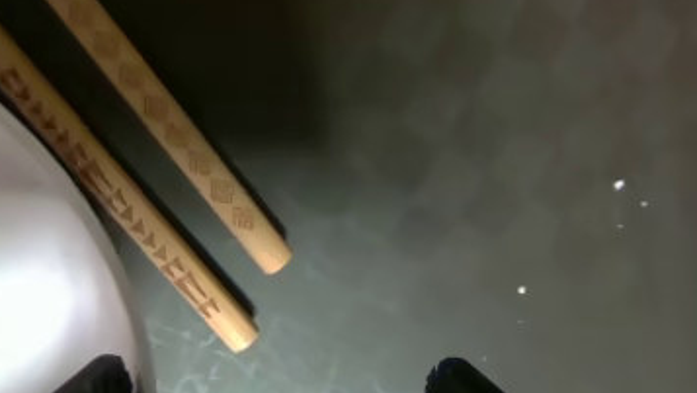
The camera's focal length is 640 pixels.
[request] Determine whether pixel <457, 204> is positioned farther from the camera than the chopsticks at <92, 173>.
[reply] Yes
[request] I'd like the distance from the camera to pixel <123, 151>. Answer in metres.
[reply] Around 0.12 m.
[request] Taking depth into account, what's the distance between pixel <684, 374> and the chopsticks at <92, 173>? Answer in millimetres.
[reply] Around 151 mm, point to point.
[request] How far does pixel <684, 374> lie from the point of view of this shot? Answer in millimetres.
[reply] I'd say 171 mm.
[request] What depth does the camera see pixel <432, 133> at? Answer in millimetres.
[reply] Somewhere near 137 mm.
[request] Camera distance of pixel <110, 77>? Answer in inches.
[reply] It's 4 in away.
